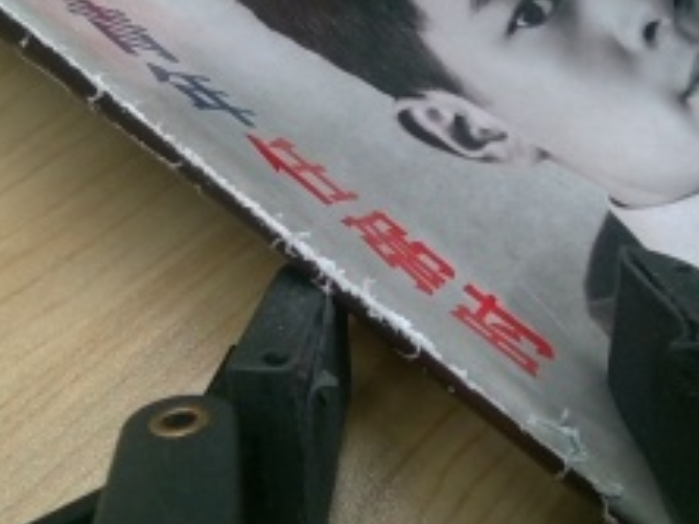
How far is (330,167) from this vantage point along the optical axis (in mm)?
110

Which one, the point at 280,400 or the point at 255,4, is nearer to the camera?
the point at 280,400

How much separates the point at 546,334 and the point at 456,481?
27 millimetres

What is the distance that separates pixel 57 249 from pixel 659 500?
9.9 centimetres

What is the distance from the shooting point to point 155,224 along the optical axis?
0.122 m

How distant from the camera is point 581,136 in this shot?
0.132 metres

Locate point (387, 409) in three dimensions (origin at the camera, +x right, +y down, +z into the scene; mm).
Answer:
(6, 23, 108)

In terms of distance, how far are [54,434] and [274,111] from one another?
0.201 feet

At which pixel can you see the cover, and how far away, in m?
(625,80), 0.143 m

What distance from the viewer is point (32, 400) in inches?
4.08

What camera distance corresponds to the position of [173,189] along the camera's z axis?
4.99 inches

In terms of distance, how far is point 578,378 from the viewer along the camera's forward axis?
9.1 cm

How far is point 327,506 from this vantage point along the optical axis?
0.075m

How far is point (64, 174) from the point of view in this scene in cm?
12.6

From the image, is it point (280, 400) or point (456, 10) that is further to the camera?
point (456, 10)

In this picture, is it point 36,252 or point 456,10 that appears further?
point 456,10

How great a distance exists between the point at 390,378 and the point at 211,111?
5.0cm

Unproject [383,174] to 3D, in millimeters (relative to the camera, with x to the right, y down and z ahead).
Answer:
(6, -15, 115)
